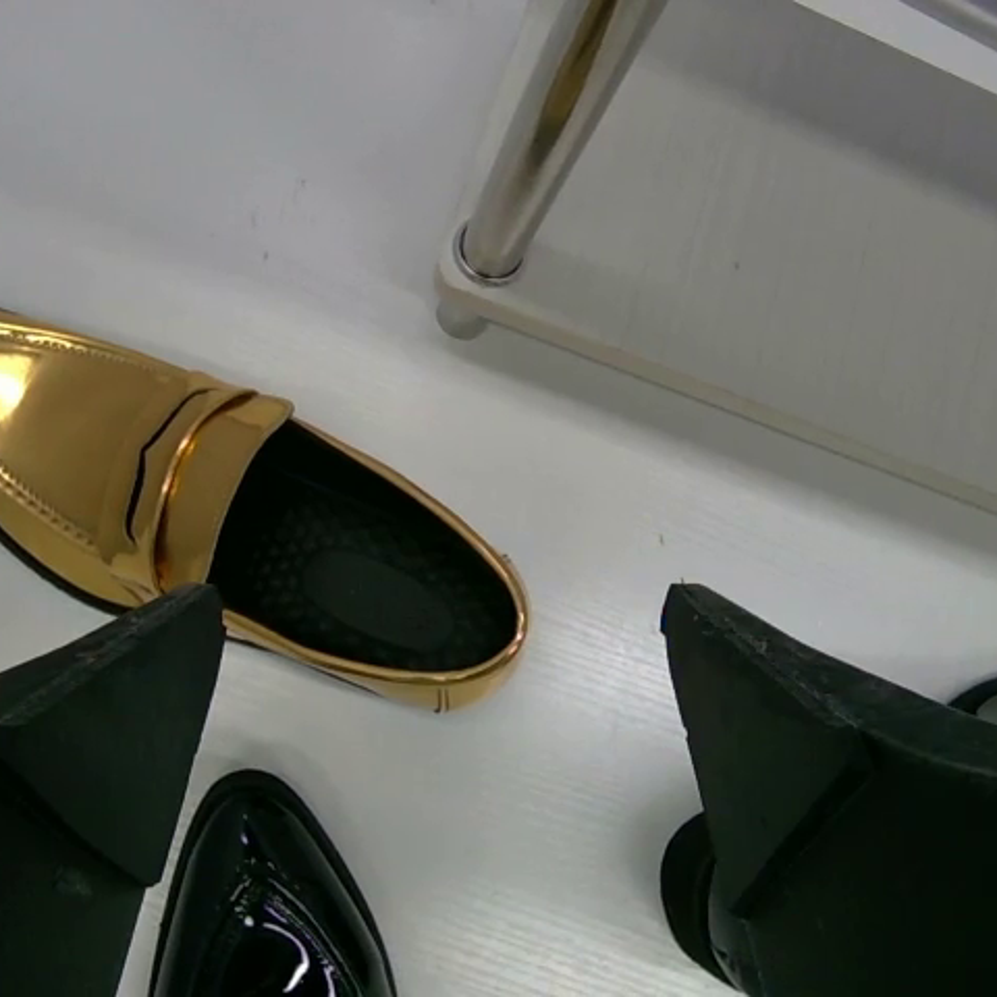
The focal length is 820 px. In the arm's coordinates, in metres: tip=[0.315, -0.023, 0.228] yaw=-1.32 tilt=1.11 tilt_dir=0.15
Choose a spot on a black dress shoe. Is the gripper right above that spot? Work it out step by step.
Black dress shoe: at (266, 919)
Spot straight below the gripper: (379, 638)
Gap right in the image ≈ -0.037 m
Gap up in the image ≈ -0.099 m
Image right, in the arm's axes = (cos(yaw), sin(yaw)) = (cos(-1.32), sin(-1.32)) = (0.248, -0.969)
Image up, in the arm's axes = (-sin(yaw), cos(yaw)) = (0.969, 0.248)
Move = gap right × image right + gap up × image up = -0.037 × (0.248, -0.969) + (-0.099) × (0.969, 0.248) = (-0.105, 0.011) m
Goal = tip + move = (0.315, -0.023) + (-0.105, 0.011) = (0.210, -0.012) m
Length of the move = √((-0.105)² + 0.011²) = 0.106 m
Lined up (within 0.02 m)? 0.106 ≥ 0.02, so no
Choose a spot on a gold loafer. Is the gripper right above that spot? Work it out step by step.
Gold loafer: at (138, 476)
Spot straight below the gripper: (379, 638)
Gap right in the image ≈ -0.087 m
Gap up in the image ≈ 0.056 m
Image right, in the arm's axes = (cos(yaw), sin(yaw)) = (cos(-1.32), sin(-1.32)) = (0.248, -0.969)
Image up, in the arm's axes = (-sin(yaw), cos(yaw)) = (0.969, 0.248)
Move = gap right × image right + gap up × image up = -0.087 × (0.248, -0.969) + 0.056 × (0.969, 0.248) = (0.033, 0.098) m
Goal = tip + move = (0.315, -0.023) + (0.033, 0.098) = (0.348, 0.075) m
Length of the move = √(0.033² + 0.098²) = 0.103 m
Lined up (within 0.02 m)? 0.103 ≥ 0.02, so no
